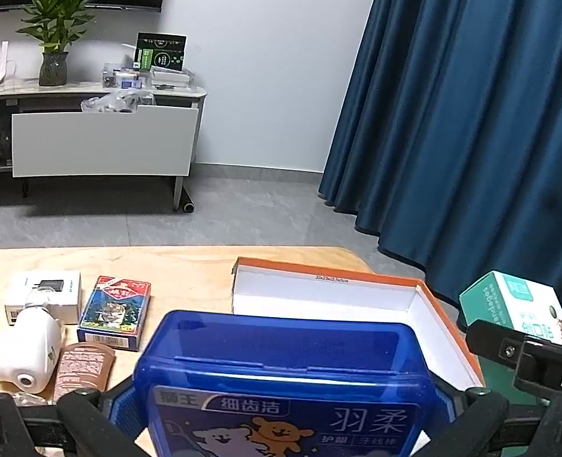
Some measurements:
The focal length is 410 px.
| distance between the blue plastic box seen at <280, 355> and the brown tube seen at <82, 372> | 0.22 meters. |
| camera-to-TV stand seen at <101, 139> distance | 1.11 meters. |
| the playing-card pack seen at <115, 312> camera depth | 0.34 meters. |
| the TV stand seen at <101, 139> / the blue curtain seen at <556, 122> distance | 1.28 meters. |
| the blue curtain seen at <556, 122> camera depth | 0.86 meters. |
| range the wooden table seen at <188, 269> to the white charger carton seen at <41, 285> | 0.17 meters. |
